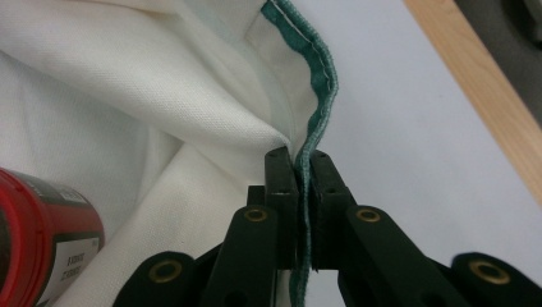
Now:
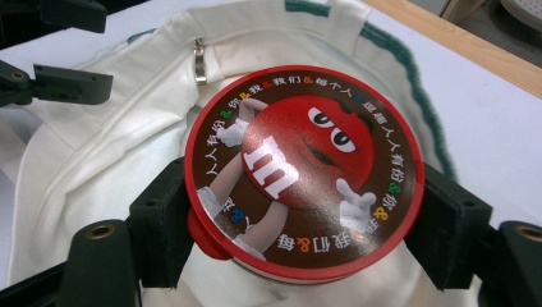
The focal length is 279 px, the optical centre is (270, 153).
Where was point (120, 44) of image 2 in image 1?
out of view
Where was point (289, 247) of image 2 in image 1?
moved
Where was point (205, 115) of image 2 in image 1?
moved
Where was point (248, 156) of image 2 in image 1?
out of view
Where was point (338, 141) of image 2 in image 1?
moved
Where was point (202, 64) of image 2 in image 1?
out of view
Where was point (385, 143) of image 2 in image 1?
moved
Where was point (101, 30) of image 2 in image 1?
out of view
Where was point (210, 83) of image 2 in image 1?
out of view
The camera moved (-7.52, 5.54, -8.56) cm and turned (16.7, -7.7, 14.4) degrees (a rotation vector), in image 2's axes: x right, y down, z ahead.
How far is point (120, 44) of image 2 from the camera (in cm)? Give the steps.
In image 1: out of view, so can't triangulate
Depth by eye ≈ 31.6 cm
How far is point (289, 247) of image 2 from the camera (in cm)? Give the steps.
In image 1: it moved, so can't triangulate
Depth by eye ≈ 6.9 cm
